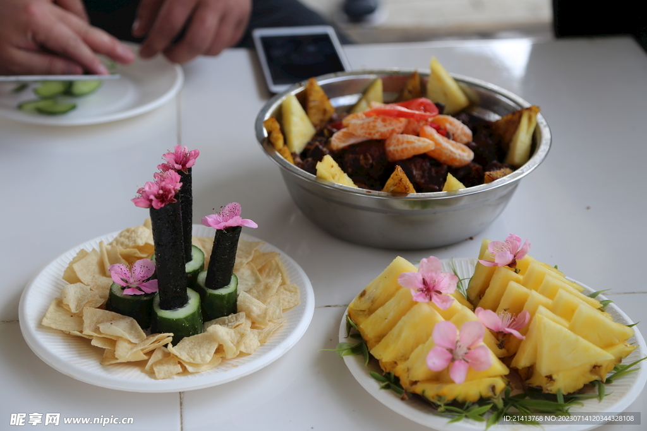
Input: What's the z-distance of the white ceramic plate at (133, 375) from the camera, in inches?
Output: About 23.7 inches.
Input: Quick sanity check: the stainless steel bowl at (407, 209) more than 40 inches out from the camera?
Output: no
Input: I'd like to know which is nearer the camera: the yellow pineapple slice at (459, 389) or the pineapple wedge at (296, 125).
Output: The yellow pineapple slice is closer to the camera.
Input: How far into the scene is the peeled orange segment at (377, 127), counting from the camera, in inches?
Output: About 29.8 inches from the camera.
